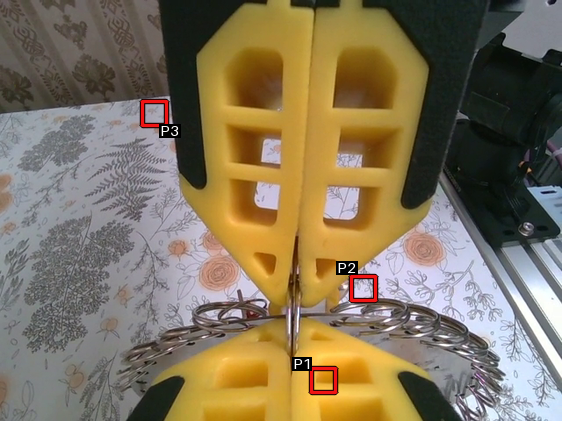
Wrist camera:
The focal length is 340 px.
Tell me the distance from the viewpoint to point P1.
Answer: 2.9in.
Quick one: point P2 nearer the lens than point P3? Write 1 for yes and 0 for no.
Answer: 1
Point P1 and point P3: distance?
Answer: 20.9in.
